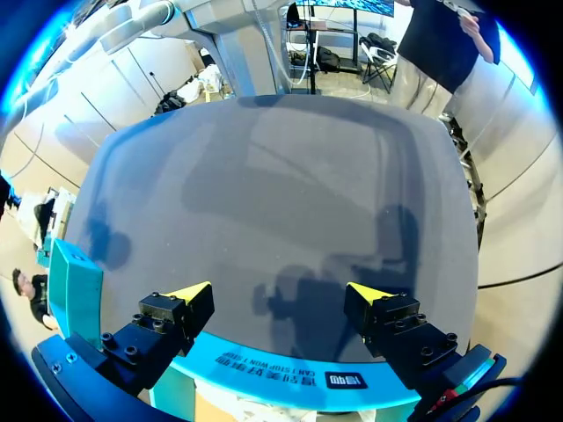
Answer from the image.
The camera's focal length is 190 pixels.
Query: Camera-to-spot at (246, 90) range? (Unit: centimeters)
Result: In this image, the depth of the spot at (246, 90) is roughly 75.7 cm.
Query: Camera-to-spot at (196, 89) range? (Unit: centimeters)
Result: In this image, the depth of the spot at (196, 89) is roughly 187.9 cm.
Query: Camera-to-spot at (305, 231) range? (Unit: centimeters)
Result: In this image, the depth of the spot at (305, 231) is roughly 32.6 cm.
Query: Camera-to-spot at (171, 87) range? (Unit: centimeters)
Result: In this image, the depth of the spot at (171, 87) is roughly 186.4 cm.
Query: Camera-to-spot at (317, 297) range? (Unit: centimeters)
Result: In this image, the depth of the spot at (317, 297) is roughly 28.2 cm.
